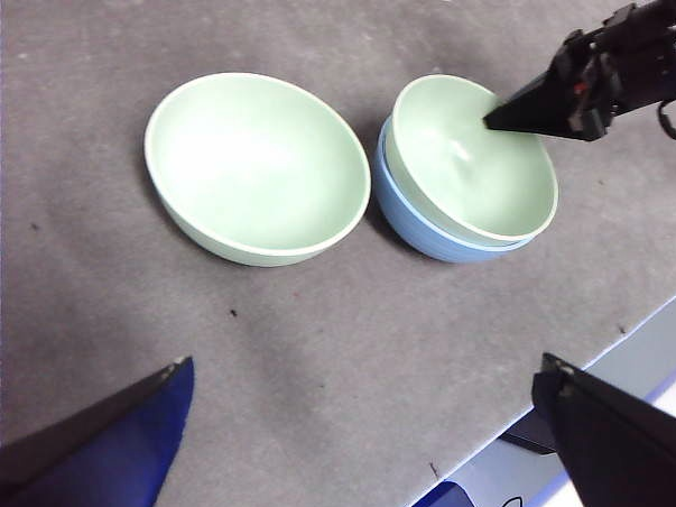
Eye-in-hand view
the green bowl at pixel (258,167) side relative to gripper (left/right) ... left
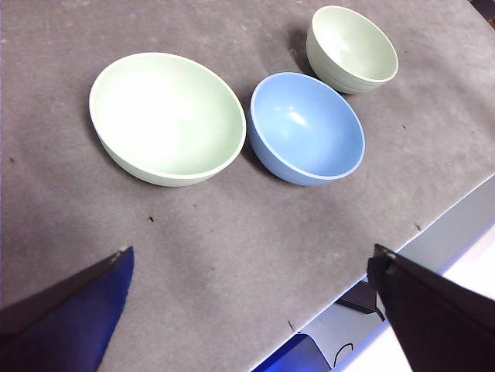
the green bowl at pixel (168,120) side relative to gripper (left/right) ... left
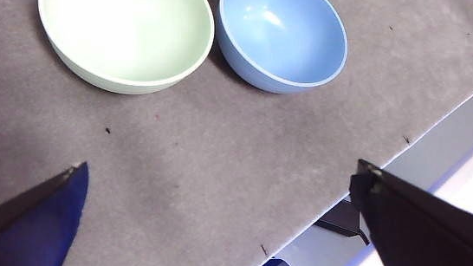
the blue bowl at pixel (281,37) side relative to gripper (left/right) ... right
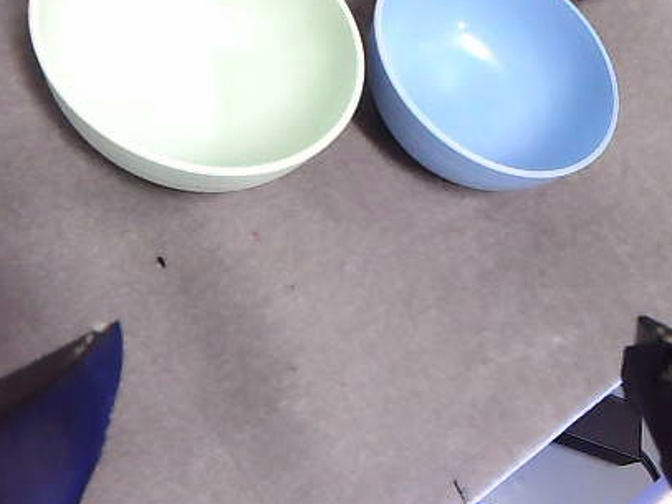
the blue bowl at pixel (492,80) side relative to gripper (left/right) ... right
